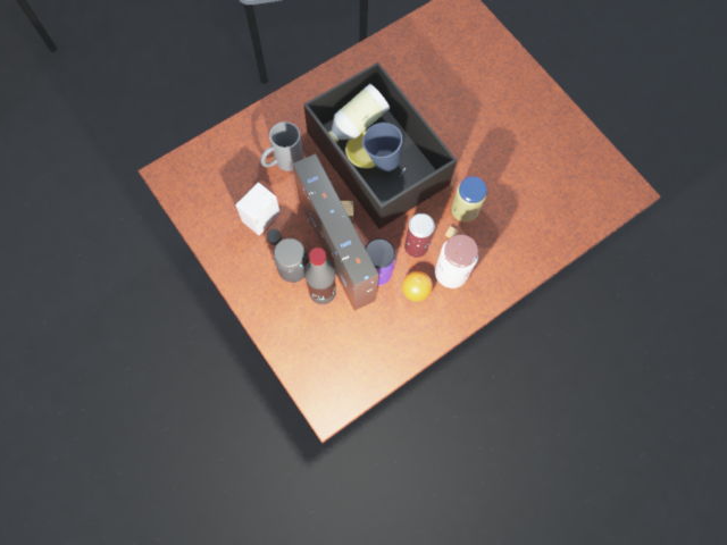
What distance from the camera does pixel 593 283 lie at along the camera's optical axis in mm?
2330

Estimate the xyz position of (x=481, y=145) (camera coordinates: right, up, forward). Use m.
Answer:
(0.279, 0.301, 1.595)

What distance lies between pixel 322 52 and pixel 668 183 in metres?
1.395

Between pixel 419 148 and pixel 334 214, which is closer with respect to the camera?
pixel 334 214

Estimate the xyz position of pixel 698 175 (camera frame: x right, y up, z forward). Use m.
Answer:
(1.240, 0.360, 2.471)

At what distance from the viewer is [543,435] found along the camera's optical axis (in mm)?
2161

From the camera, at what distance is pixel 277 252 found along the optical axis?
4.554 feet

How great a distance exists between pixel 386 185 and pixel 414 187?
140 mm

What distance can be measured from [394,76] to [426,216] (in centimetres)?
45.3

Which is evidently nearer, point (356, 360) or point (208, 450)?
point (356, 360)

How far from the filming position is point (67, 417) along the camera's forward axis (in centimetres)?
215.9

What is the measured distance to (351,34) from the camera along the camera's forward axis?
2.644 m

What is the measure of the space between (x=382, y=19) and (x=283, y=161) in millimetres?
1392

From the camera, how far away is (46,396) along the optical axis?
2179mm

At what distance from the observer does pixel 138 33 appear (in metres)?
2.627

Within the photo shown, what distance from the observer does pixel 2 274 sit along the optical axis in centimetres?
230.8

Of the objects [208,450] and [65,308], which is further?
[65,308]

